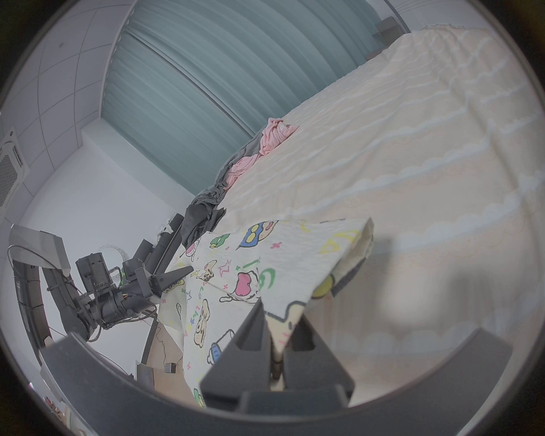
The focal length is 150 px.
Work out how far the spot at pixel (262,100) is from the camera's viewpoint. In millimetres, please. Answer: 1188 mm
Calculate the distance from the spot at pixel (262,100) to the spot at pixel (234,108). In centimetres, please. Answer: 31.0 cm
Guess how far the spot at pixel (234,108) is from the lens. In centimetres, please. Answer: 127.6 cm
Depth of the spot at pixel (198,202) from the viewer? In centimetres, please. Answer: 60.9 cm
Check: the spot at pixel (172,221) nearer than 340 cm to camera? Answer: yes
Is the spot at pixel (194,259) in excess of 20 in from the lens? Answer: no
